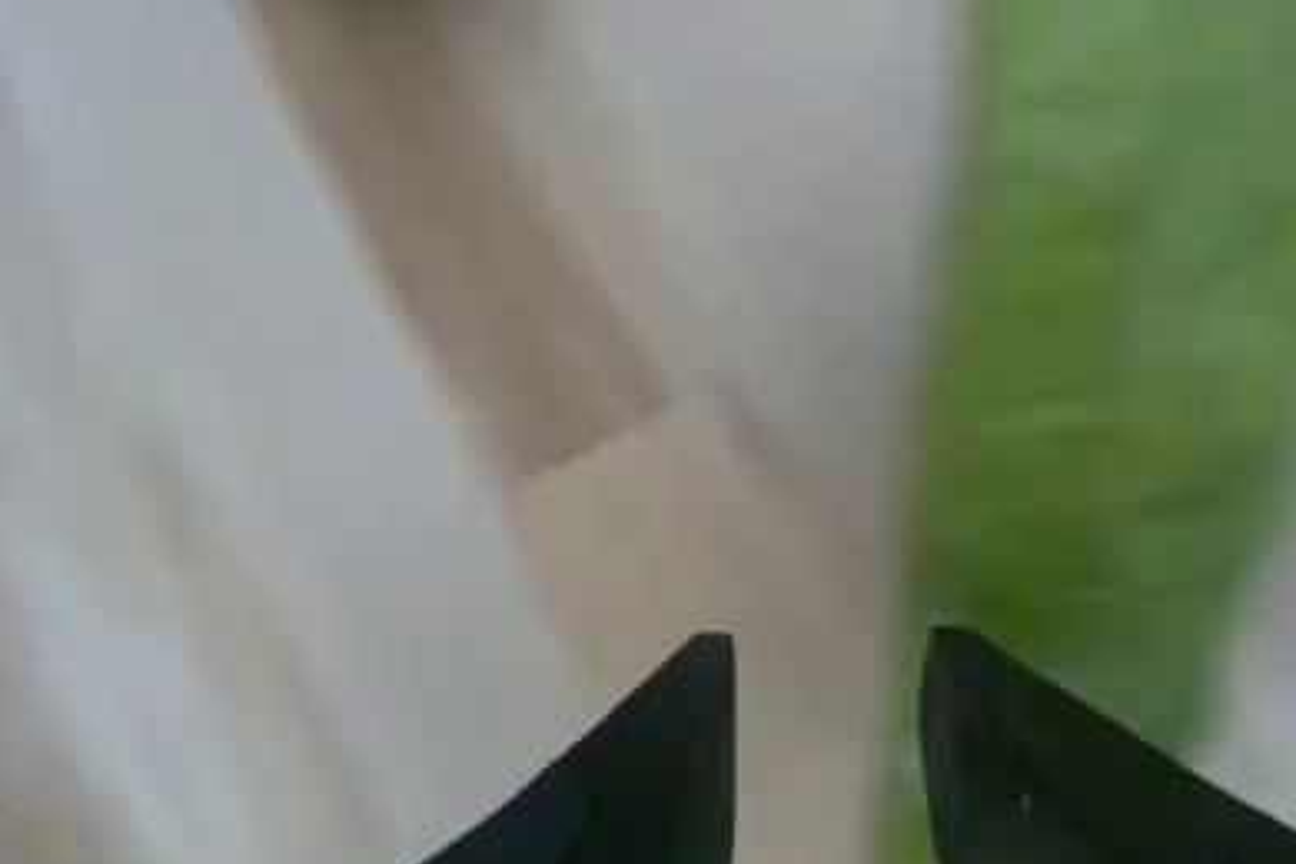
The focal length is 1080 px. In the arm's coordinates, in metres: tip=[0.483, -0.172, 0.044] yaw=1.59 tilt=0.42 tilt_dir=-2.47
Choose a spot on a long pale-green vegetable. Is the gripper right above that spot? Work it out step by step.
Long pale-green vegetable: at (1151, 324)
Spot straight below the gripper: (881, 616)
Gap right in the image ≈ 0.030 m
Gap up in the image ≈ 0.034 m
Image right, in the arm's axes = (cos(yaw), sin(yaw)) = (cos(1.59), sin(1.59)) = (-0.019, 1.000)
Image up, in the arm's axes = (-sin(yaw), cos(yaw)) = (-1.000, -0.019)
Move = gap right · image right + gap up · image up = 0.030 · (-0.019, 1.000) + 0.034 · (-1.000, -0.019) = (-0.035, 0.029) m
Goal = tip + move = (0.483, -0.172) + (-0.035, 0.029) = (0.448, -0.143) m
Distance to move = √((-0.035)² + 0.029²) = 0.045 m
Lined up (within 0.02 m)? 0.045 ≥ 0.02, so no
